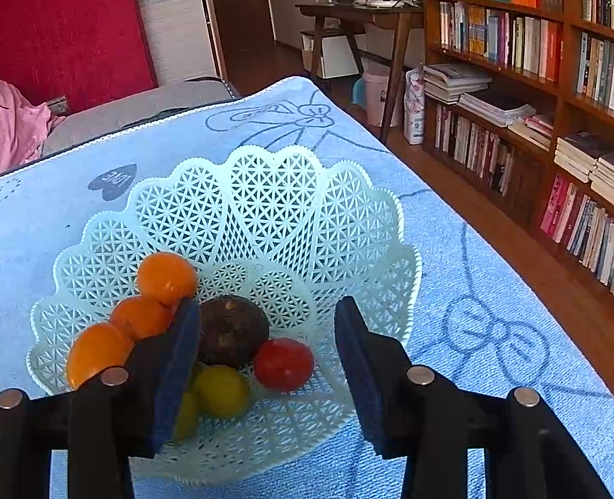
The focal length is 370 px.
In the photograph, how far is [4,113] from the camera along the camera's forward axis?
131.3cm

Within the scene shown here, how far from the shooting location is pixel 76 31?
209.3cm

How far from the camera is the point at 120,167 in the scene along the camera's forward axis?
1.283ft

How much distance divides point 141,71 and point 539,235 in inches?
116.05

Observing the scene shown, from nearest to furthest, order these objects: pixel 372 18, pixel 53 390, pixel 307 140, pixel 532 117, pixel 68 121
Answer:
pixel 53 390
pixel 307 140
pixel 532 117
pixel 372 18
pixel 68 121

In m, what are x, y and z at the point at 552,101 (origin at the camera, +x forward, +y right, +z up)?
(1.153, 1.020, 0.556)

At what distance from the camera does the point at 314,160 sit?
23.1cm

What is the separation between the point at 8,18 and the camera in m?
1.78

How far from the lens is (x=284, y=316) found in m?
0.21

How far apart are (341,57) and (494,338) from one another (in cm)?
283.8

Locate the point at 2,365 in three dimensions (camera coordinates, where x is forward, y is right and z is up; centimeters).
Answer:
(19.3, -22.1, -9.5)

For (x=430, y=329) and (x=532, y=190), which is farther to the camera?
(x=532, y=190)

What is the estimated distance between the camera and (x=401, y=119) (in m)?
2.03

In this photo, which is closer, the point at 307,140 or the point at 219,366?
the point at 219,366

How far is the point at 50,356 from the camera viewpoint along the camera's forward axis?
159mm

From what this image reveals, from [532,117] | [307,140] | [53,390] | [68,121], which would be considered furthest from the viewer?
[68,121]

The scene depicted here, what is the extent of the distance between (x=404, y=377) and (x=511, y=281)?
0.19 meters

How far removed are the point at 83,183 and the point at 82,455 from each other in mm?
404

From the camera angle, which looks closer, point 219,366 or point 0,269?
point 219,366

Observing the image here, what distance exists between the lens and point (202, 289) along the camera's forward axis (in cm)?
23.7

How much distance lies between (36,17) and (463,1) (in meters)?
3.03

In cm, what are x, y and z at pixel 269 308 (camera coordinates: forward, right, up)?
(21.9, -2.2, -3.6)

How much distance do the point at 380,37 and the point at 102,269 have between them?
2645 millimetres
